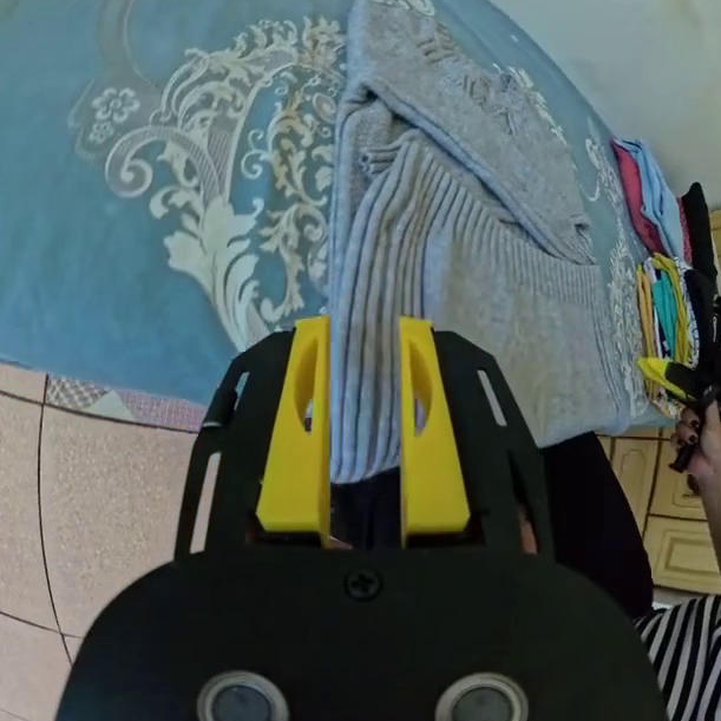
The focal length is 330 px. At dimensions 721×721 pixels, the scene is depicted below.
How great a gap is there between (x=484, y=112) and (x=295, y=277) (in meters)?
0.325

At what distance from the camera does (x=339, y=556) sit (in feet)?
0.177

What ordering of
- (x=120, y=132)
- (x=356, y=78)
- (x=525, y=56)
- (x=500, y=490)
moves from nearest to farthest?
(x=500, y=490) → (x=120, y=132) → (x=356, y=78) → (x=525, y=56)

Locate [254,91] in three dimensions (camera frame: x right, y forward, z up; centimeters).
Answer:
(-8.5, 19.7, 20.9)

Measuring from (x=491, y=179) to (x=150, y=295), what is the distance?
0.317 m

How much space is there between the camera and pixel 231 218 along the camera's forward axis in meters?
0.189

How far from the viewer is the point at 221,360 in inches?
7.32

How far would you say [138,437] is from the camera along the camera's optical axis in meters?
0.541

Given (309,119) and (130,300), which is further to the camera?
(309,119)

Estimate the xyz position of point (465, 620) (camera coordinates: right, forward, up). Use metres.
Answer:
(0.017, 0.044, -0.044)

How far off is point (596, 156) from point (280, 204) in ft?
2.727

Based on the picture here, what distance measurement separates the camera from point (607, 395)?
37.3cm

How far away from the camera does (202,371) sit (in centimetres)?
18.4

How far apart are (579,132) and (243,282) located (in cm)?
83.3

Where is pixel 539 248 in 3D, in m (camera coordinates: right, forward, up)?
(0.221, 0.355, 0.134)

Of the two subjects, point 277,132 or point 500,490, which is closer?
point 500,490

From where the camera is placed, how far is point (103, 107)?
140 millimetres

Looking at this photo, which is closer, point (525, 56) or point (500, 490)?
point (500, 490)

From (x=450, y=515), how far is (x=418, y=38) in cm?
46.8

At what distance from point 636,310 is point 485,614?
2.664 feet

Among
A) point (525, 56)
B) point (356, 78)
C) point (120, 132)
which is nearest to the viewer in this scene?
point (120, 132)

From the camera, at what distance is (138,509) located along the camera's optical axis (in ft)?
1.730

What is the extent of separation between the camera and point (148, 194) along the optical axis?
0.162 metres
